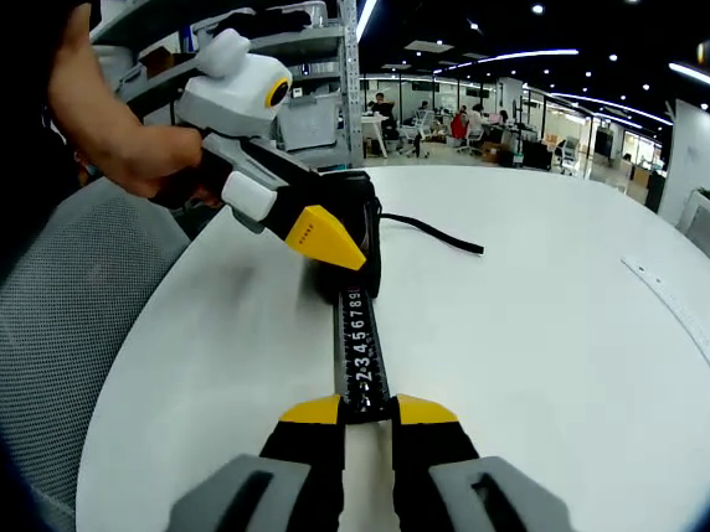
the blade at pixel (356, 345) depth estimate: 14 cm
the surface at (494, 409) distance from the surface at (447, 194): 35 cm
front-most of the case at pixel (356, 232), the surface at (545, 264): the case at pixel (356, 232)
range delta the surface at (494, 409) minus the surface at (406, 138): -403 cm
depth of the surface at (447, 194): 39 cm
